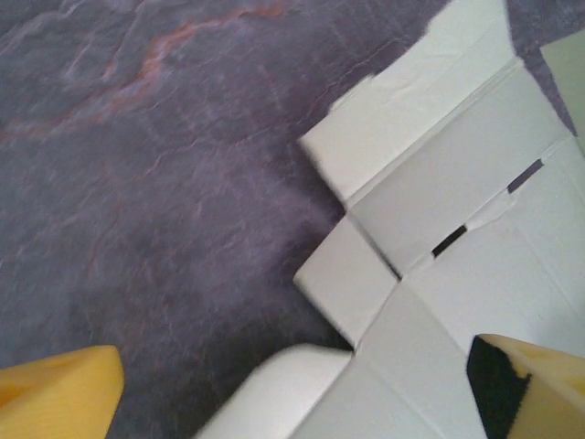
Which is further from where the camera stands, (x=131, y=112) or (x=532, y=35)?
(x=532, y=35)

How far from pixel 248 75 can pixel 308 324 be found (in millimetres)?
116

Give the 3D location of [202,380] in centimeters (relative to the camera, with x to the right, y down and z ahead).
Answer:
(-3.5, 6.6, 14.8)

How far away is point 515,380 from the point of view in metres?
0.074

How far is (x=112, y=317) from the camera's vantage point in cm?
13.9

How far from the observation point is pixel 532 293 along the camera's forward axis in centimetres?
18.4

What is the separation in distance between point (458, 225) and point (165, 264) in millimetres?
133

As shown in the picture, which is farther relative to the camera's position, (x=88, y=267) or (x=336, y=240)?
(x=336, y=240)

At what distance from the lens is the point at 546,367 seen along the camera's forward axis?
71mm

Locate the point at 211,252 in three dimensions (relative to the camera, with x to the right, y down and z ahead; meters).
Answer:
(-0.032, 0.014, 0.152)

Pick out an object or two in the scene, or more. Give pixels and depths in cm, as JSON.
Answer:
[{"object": "sheet", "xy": [457, 183], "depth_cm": 16.1}]

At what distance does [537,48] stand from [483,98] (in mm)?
117

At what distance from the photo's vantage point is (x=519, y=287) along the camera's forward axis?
18.3 cm

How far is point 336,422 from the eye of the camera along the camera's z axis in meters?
0.159

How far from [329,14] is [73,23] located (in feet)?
0.372

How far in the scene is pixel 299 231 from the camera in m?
0.165

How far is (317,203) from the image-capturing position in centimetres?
16.9
